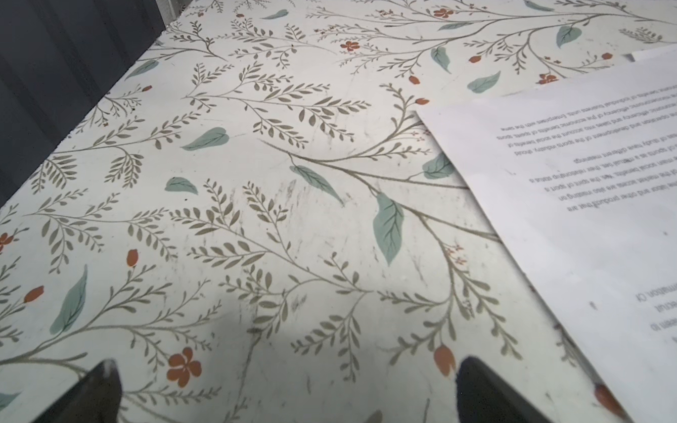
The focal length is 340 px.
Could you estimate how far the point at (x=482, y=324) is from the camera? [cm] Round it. Approximately 16 cm.
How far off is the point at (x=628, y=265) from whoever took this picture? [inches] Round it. The camera is 7 in from the point at (x=628, y=265).
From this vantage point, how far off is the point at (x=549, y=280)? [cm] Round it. 17 cm or so.
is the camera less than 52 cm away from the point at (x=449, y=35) Yes
